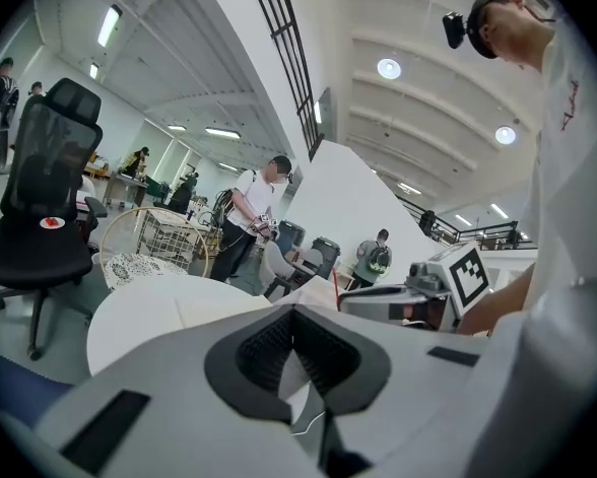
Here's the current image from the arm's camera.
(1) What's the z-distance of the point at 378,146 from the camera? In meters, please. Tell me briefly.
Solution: Along the camera's viewing axis, the point at 378,146 is 5.489 m out.
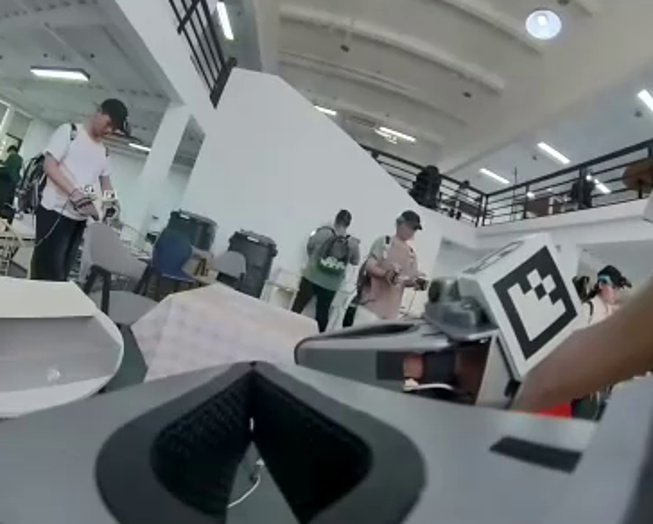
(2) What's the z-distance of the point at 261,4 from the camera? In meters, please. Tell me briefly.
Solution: Along the camera's viewing axis, the point at 261,4 is 3.636 m out.
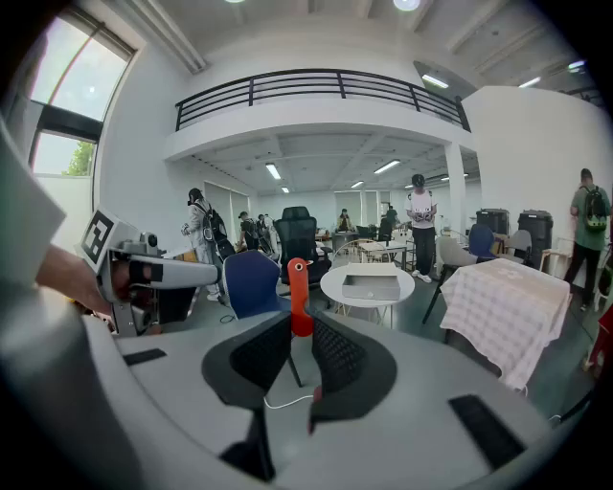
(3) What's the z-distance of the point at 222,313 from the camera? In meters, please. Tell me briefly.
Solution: Along the camera's viewing axis, the point at 222,313 is 1.597 m out.
